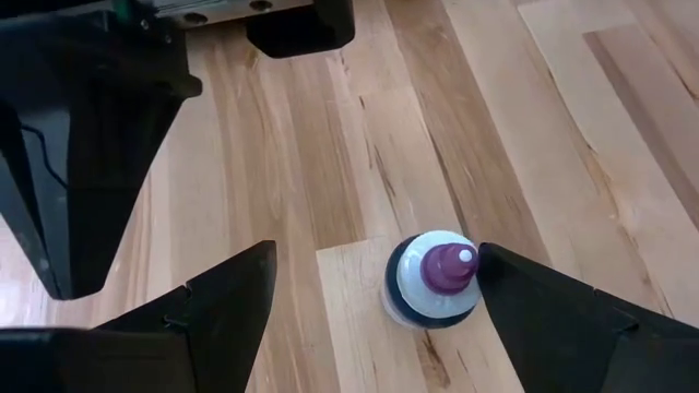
Input: The small food coloring bottle @ <434, 281> and the surface at <573, 360>: distance? Use centimeters. Tell me briefly.
Output: Between the small food coloring bottle @ <434, 281> and the surface at <573, 360>, the distance is 4.2 cm.
Input: Depth of the surface at <500, 251> from the viewer? Use centimeters. Tell me briefly.
Output: Along the camera's viewing axis, the surface at <500, 251> is 10.0 cm out.
Input: Please determine whether the small food coloring bottle @ <434, 281> is closer to the camera than the surface at <298, 213>. Yes or no?
Output: yes
Input: distance camera the surface at <443, 336>
Use centimeters. Tell me briefly.
Output: Measured from the camera, the surface at <443, 336> is 19.2 cm away.
